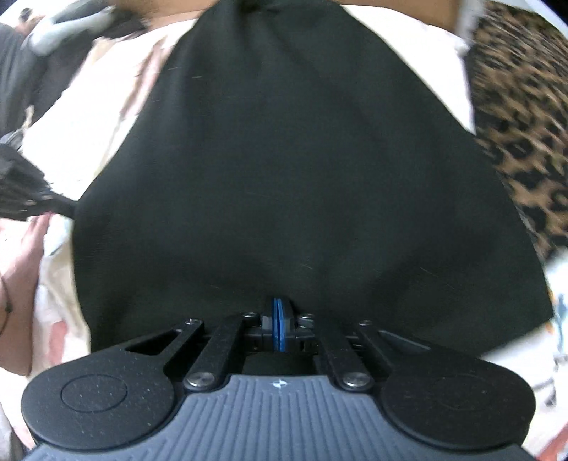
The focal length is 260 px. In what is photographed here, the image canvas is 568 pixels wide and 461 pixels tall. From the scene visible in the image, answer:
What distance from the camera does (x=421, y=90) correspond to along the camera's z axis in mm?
182

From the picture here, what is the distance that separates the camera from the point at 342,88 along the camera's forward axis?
19.9 centimetres

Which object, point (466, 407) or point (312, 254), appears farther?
point (312, 254)

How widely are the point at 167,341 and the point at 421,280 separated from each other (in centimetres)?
14.3

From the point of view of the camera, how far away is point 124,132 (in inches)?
10.75

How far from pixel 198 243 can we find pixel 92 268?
0.11 metres

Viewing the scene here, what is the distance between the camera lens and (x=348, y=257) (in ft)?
0.52

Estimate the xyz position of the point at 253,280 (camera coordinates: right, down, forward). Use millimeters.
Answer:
(-18, 25, 164)

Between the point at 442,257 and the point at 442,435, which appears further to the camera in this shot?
the point at 442,257

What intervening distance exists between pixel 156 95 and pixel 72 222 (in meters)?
0.17

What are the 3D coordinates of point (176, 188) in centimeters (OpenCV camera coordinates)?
(-8.5, -4.3, 19.8)

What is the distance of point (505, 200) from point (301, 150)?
0.16 meters

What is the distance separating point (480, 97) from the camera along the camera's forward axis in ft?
0.50

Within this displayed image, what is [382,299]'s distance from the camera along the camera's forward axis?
0.15m

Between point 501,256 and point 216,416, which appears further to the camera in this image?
point 501,256

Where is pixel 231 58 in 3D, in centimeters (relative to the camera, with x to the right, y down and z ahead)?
(-5.7, -20.5, 24.0)

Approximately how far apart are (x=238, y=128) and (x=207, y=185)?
0.189 ft

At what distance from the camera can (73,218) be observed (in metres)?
0.21

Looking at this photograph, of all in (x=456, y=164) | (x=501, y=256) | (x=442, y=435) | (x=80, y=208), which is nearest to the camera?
(x=442, y=435)

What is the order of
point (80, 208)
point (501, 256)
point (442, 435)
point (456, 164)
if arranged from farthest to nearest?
point (80, 208), point (456, 164), point (501, 256), point (442, 435)

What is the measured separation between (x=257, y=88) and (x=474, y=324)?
0.26m

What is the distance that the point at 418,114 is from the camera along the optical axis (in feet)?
0.58

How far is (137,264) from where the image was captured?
0.18 m
